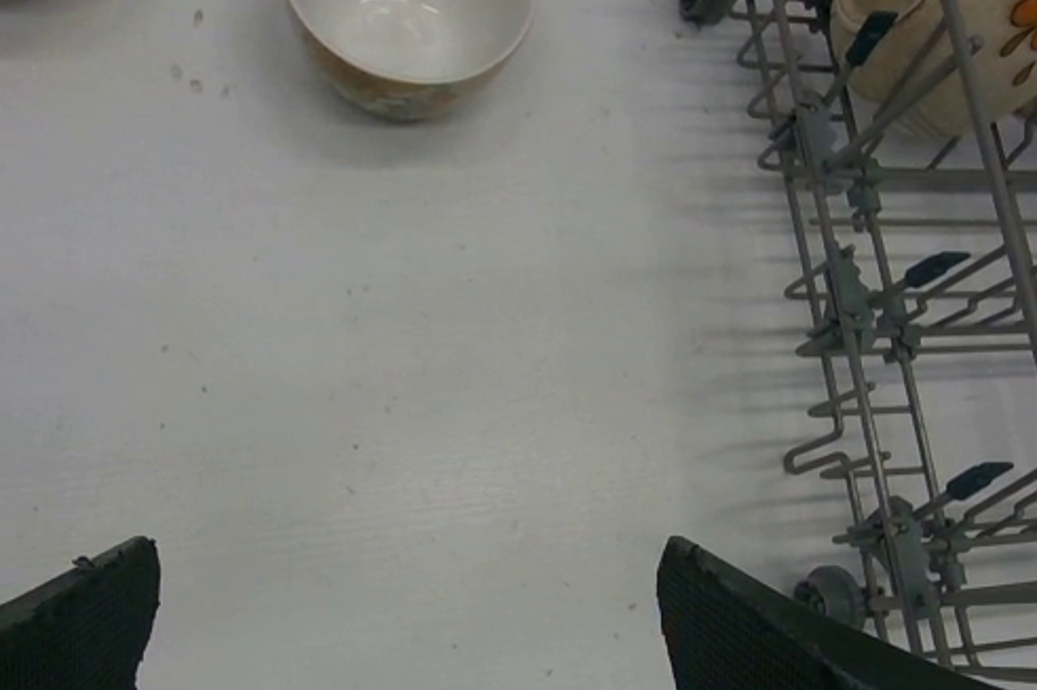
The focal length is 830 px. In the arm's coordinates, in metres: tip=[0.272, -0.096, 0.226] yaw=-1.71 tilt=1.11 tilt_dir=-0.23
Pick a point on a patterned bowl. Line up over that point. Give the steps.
Patterned bowl: at (410, 28)
Where the gripper would land: (329, 640)
Offset right in the image: about 0.029 m
Offset up in the image: about 0.304 m
Image right, in the arm's axes = (cos(yaw), sin(yaw)) = (cos(-1.71), sin(-1.71)) = (-0.139, -0.990)
Image up, in the arm's axes = (-sin(yaw), cos(yaw)) = (0.990, -0.139)
Move = offset right * image right + offset up * image up = 0.029 * (-0.139, -0.990) + 0.304 * (0.990, -0.139) = (0.297, -0.071) m
Goal = tip + move = (0.272, -0.096) + (0.297, -0.071) = (0.569, -0.167) m
Distance to move = sqrt(0.297^2 + (-0.071)^2) = 0.305 m
Lined up to begin with (within 0.02 m)? 0.305 >= 0.02, so no
